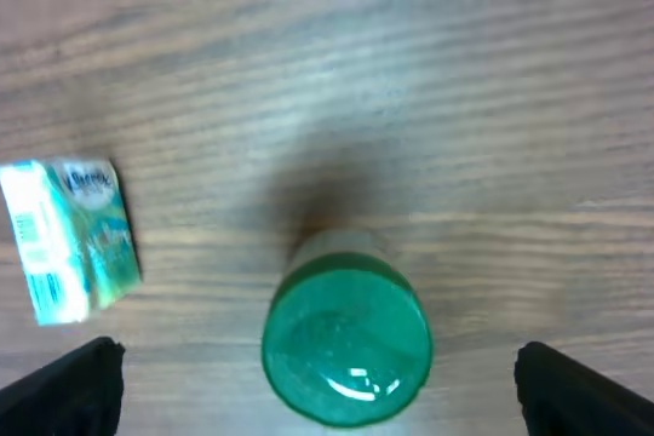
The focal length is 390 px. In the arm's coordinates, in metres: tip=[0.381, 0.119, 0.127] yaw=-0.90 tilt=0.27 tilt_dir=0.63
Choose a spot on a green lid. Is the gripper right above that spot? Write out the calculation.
Green lid: pixel (348, 340)
Where the gripper would land: (328, 301)
Error right in the picture ≈ 0.007 m
Error up in the picture ≈ -0.013 m
Picture right, in the arm's axes = (cos(yaw), sin(yaw)) = (cos(-0.90), sin(-0.90)) = (0.622, -0.783)
Picture up, in the arm's axes = (-sin(yaw), cos(yaw)) = (0.783, 0.622)
Move = error right · picture right + error up · picture up = 0.007 · (0.622, -0.783) + (-0.013) · (0.783, 0.622) = (-0.006, -0.014) m
Target = tip + move = (0.381, 0.119) + (-0.006, -0.014) = (0.375, 0.105) m
Length of the move = √((-0.006)² + (-0.014)²) = 0.015 m
Lined up (within 0.02 m)? 0.015 < 0.02, so yes
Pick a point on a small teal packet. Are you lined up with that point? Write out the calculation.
Small teal packet: pixel (62, 191)
Where the gripper would land: (328, 301)
Error right in the picture ≈ -0.122 m
Error up in the picture ≈ 0.032 m
Picture right, in the arm's axes = (cos(yaw), sin(yaw)) = (cos(-0.90), sin(-0.90)) = (0.622, -0.783)
Picture up, in the arm's axes = (-sin(yaw), cos(yaw)) = (0.783, 0.622)
Move = error right · picture right + error up · picture up = -0.122 · (0.622, -0.783) + 0.032 · (0.783, 0.622) = (-0.051, 0.115) m
Target = tip + move = (0.381, 0.119) + (-0.051, 0.115) = (0.330, 0.234) m
Length of the move = √((-0.051)² + 0.115²) = 0.126 m
Lined up (within 0.02 m)? 0.126 ≥ 0.02, so no
